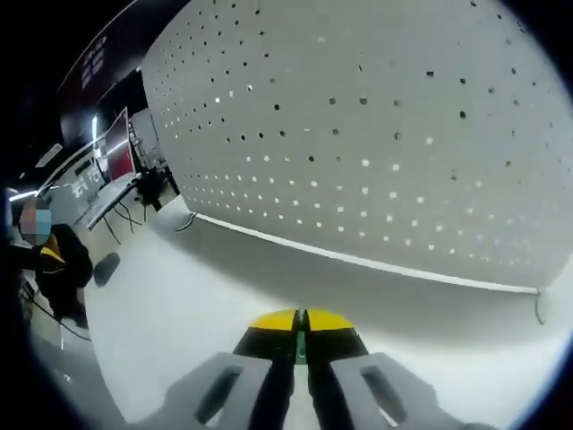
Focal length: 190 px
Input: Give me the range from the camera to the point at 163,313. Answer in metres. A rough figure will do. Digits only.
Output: 0.19
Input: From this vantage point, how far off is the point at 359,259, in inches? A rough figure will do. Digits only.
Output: 9
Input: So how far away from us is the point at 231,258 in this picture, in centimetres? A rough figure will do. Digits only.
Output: 27
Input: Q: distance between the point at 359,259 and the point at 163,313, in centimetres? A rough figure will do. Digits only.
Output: 28
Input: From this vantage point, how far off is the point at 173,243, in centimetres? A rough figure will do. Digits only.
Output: 32
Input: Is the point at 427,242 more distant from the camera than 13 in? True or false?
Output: False.
